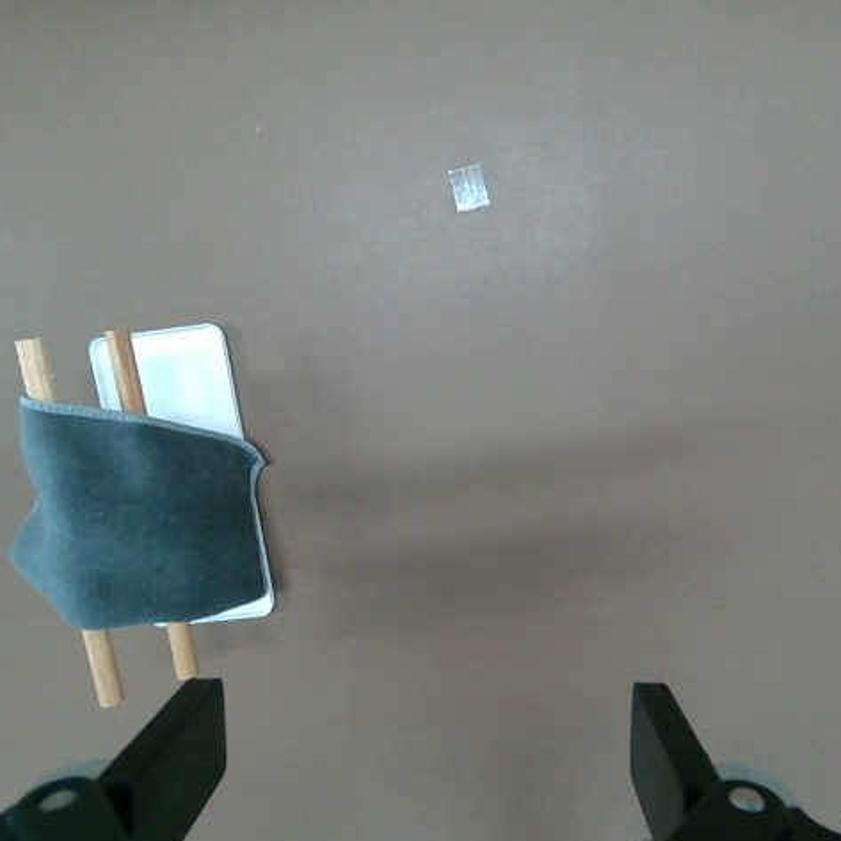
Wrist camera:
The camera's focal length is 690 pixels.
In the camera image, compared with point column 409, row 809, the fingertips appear higher.
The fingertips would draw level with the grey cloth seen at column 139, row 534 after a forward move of 270 mm.
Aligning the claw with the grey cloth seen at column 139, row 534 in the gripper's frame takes 204 mm to the left and 25 mm down.
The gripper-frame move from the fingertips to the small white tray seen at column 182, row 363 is 217 mm to the left, 84 mm up and 376 mm forward.
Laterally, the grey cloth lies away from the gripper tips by 204 mm to the left.
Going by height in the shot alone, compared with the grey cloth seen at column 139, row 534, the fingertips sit lower.
